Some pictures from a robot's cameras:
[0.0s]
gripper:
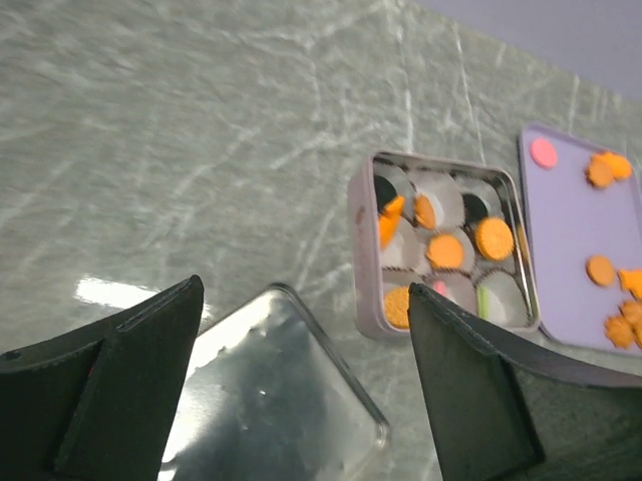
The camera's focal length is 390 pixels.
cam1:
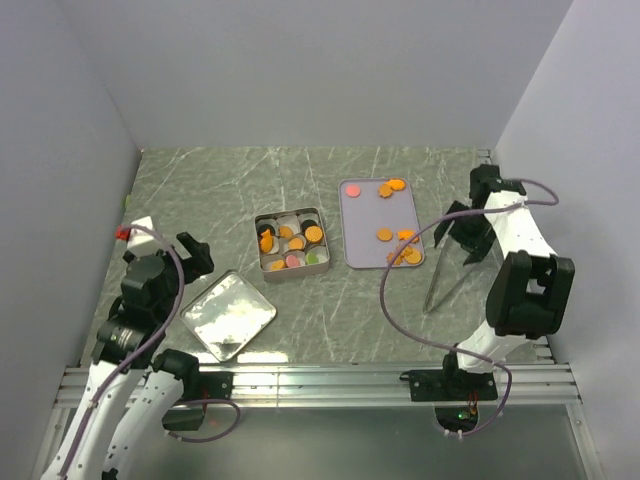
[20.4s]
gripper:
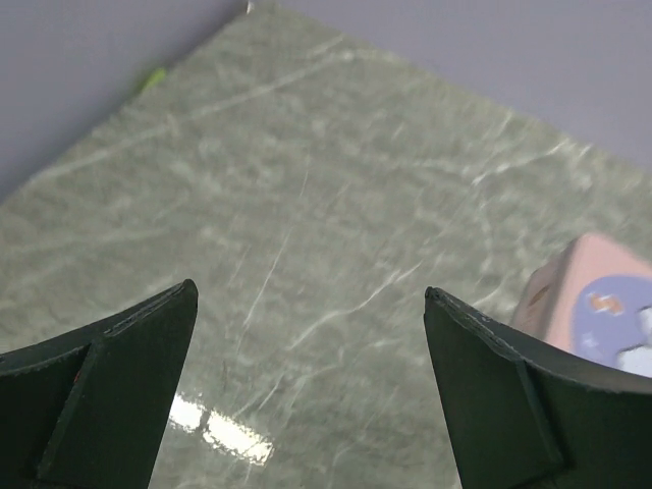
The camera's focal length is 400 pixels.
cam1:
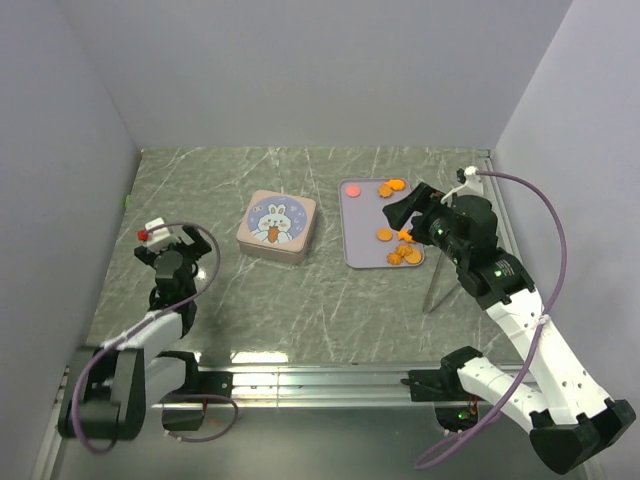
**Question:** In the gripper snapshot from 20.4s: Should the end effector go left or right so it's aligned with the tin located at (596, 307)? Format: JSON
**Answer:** {"result": "right"}

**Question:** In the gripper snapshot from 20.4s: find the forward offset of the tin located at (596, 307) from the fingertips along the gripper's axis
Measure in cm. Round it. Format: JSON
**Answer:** {"result_cm": 6}

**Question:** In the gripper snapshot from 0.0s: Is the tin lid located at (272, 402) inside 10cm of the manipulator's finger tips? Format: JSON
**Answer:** {"result": false}

